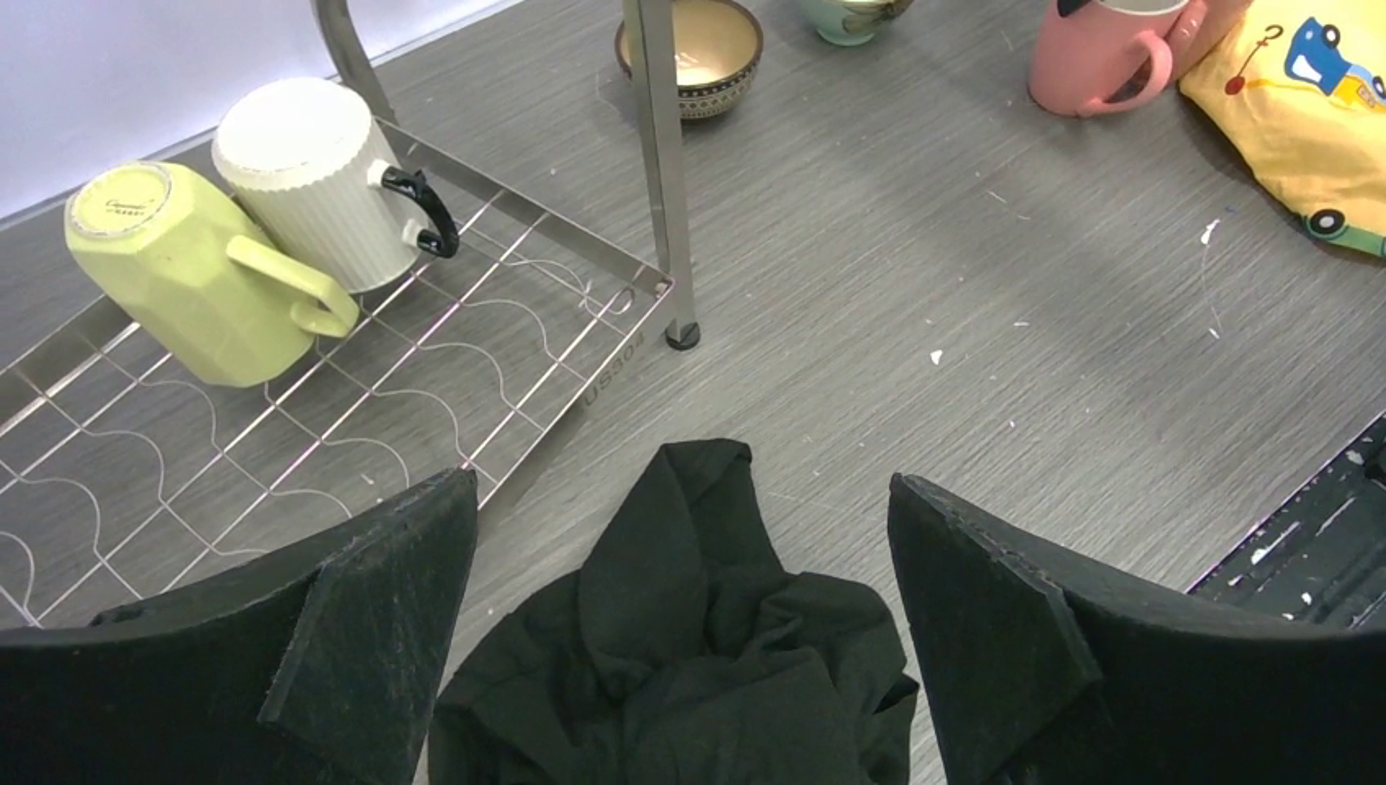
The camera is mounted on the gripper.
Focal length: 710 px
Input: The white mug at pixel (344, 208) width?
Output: Roughly 8.2 cm
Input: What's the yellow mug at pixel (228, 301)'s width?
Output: Roughly 7.7 cm
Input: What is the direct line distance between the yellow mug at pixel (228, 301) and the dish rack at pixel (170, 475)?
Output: Roughly 11.0 cm
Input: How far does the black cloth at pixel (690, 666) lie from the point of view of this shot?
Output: Roughly 29.8 cm
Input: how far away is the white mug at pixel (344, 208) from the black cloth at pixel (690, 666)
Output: Roughly 30.5 cm
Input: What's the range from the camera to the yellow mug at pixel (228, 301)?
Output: Roughly 36.6 cm
